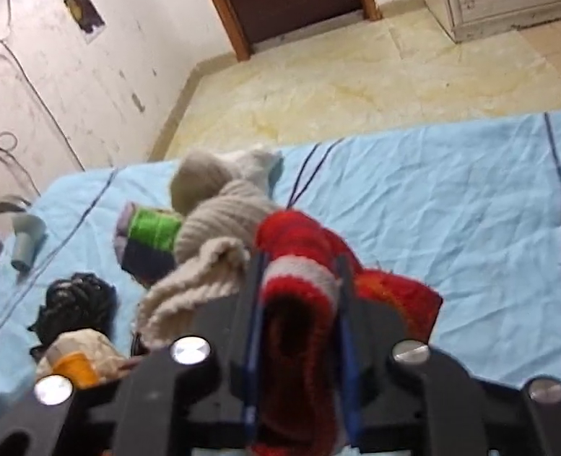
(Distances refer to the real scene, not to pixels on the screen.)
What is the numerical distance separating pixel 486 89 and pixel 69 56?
1.62 metres

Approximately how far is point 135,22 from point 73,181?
1942 mm

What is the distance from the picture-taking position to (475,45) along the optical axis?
1.76 m

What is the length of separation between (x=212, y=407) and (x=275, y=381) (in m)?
0.03

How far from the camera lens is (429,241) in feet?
0.73

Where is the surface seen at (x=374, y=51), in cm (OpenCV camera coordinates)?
(46.6, -86.5, 204.6)

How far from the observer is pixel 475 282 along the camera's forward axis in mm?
194

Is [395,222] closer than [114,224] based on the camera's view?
Yes

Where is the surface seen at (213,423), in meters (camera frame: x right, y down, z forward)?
(-0.012, 0.036, 0.076)

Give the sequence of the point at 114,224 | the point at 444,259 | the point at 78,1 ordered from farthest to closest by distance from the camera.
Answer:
the point at 78,1, the point at 114,224, the point at 444,259

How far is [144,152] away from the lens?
1.93 m

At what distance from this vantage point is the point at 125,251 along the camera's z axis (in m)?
0.24

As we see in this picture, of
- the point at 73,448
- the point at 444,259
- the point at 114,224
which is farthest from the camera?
the point at 114,224

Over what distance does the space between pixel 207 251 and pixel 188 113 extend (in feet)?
7.40

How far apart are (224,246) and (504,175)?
0.512 feet

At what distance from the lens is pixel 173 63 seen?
92.51 inches

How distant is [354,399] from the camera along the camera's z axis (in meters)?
0.08

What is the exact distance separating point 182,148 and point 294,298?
2036 mm

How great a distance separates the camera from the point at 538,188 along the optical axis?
8.20 inches

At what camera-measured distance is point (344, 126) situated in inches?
66.36

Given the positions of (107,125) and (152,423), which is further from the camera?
(107,125)

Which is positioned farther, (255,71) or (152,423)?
(255,71)

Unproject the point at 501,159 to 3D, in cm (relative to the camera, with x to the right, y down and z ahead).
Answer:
(12.8, -3.7, 23.4)
